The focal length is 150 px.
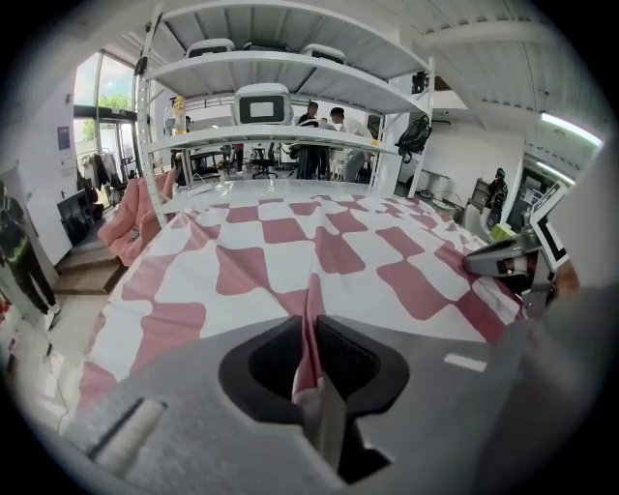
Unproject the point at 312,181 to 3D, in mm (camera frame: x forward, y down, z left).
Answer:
(1375, -629, -35)

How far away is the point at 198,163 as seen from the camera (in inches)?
58.81

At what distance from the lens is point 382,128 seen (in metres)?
1.302

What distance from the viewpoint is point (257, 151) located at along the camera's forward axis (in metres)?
3.339

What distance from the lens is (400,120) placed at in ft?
3.757

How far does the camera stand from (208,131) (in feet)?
1.745

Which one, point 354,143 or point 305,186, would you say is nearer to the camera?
point 354,143

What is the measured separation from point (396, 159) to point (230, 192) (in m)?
1.776

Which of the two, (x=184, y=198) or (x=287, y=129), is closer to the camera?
(x=287, y=129)

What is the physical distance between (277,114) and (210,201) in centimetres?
60.5

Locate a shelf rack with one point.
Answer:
[281,72]

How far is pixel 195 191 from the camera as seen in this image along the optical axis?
826mm

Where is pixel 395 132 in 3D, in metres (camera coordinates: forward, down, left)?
(1.245, -1.243, -0.950)

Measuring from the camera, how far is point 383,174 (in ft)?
4.997

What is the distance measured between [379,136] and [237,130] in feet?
5.162

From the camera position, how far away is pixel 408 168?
4220 millimetres

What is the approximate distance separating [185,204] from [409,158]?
5.124 feet
